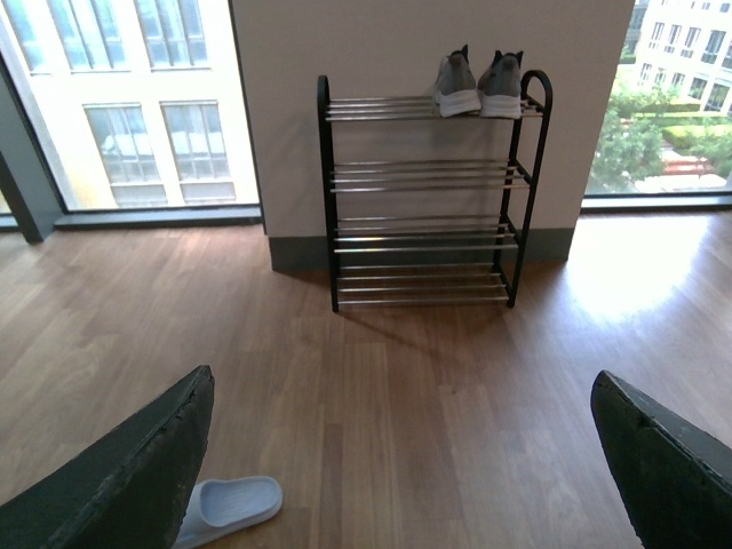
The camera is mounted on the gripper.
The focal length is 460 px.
Input: Imagine the robot picked up the shoe rack at (482, 257) and placed it at the grey sneaker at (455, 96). Would it have moved the object closer to the camera or farther from the camera?
Output: Closer
Input: As the frame is displayed, does the grey sneaker sit down or up from the shoe rack at (482, 257)?
Output: Up
Input: Can you confirm whether the grey sneaker is narrower than 6 centimeters? (yes/no)
Output: No
Input: Identify the direction, left or right, in which the shoe rack at (482, 257) must move to be horizontally centred in the picture.
Output: Left
